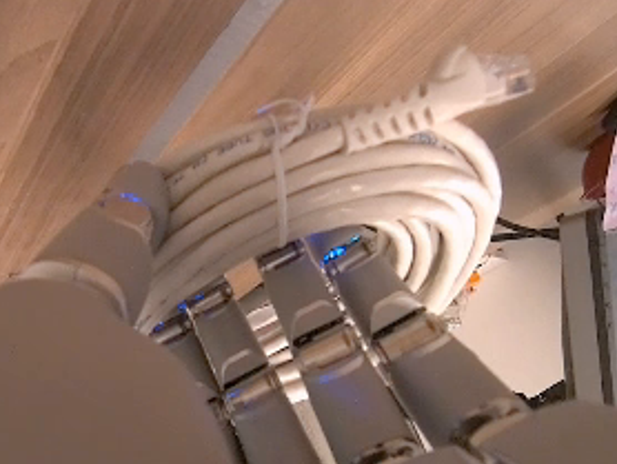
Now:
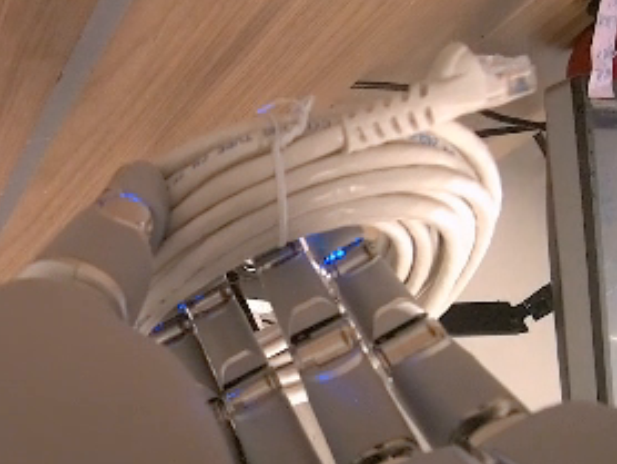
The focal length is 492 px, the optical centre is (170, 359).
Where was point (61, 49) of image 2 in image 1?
[91, 193]
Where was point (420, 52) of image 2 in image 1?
hidden
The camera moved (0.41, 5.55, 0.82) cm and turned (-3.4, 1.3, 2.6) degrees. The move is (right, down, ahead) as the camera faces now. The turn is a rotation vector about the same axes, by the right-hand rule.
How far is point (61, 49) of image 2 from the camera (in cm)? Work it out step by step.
In image 1: (91, 193)
Lens distortion: small, but non-square pixels can throw off triangulation
Depth ≈ 28.2 cm
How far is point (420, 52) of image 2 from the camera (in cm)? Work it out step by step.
In image 1: hidden, so can't triangulate
Depth ≈ 45.2 cm
